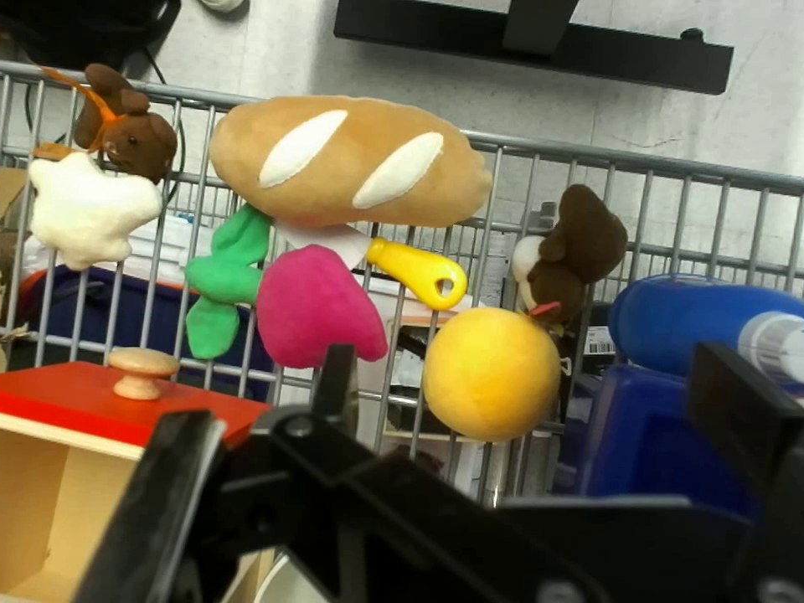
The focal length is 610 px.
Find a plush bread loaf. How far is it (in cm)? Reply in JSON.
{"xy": [350, 159], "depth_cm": 28.2}
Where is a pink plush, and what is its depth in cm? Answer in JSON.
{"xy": [312, 305], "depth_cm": 30.0}
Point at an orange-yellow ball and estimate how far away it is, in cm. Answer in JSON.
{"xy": [492, 374], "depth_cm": 28.2}
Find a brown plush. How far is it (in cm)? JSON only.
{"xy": [580, 244], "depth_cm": 29.2}
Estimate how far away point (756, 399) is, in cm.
13.0
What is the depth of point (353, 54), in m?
1.050
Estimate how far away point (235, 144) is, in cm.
29.6
